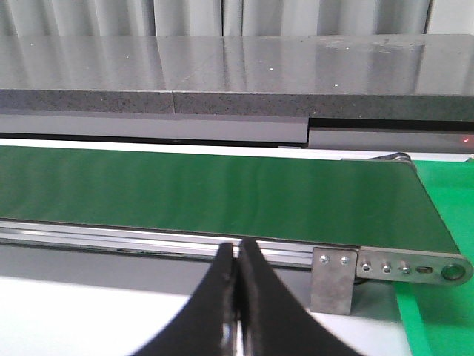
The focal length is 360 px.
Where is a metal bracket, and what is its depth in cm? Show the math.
Location: (333, 274)
Edges: (311, 278), (353, 282)
Apparent span = sqrt((353 - 311)^2 + (282 - 278)^2) = 42 px
Real span ≈ 3.3 cm
Distance = focal length * real span / apparent span = 360 * 3.3 / 42 = 28.3 cm
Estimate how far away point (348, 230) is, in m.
0.305
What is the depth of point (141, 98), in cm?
60.8
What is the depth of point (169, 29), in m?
1.164
